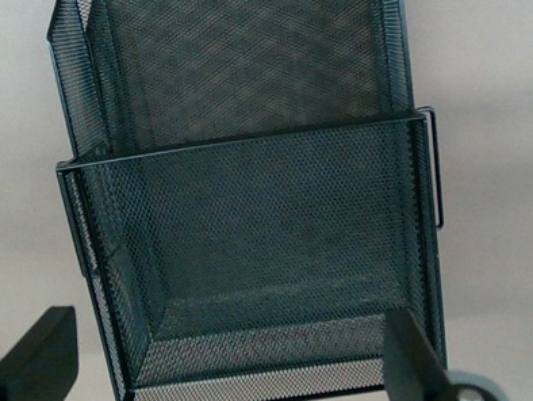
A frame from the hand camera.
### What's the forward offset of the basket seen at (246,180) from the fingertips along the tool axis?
33.7 cm

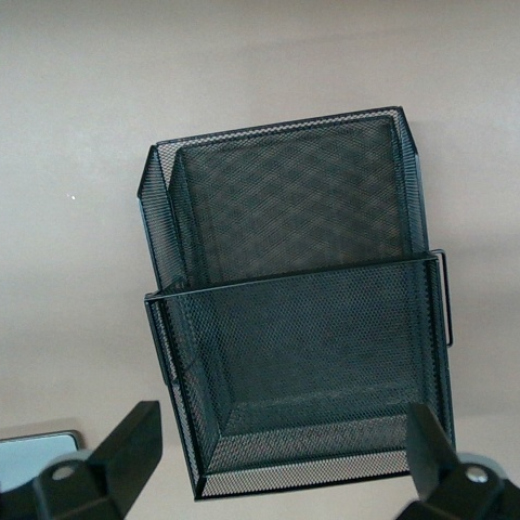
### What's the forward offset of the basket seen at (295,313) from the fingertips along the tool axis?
33.8 cm

